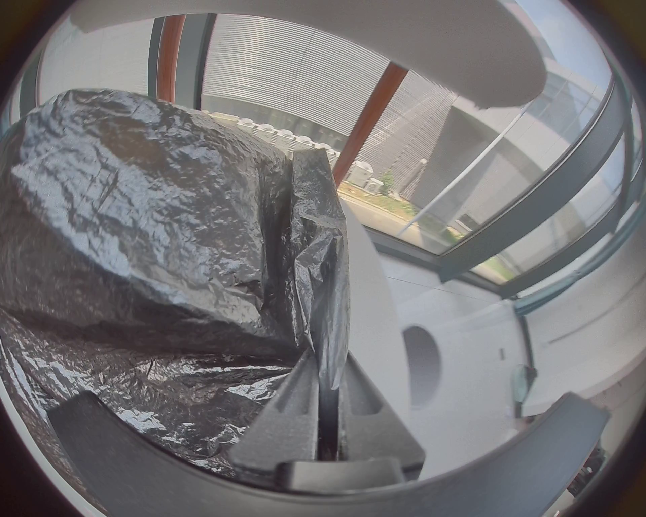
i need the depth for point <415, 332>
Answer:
44.6 centimeters.
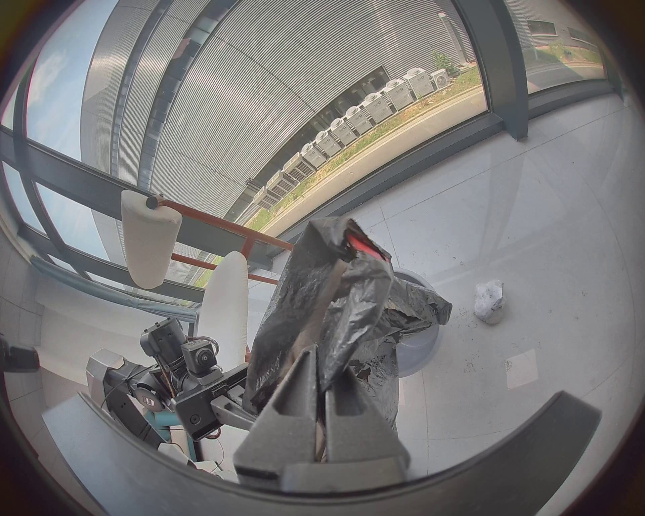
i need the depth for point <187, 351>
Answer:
13.9 centimeters.
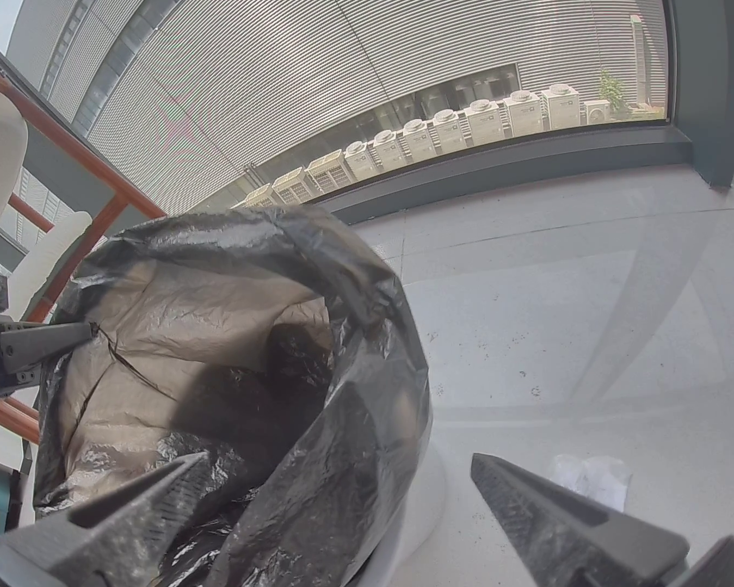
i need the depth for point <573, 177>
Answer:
46.4 centimeters.
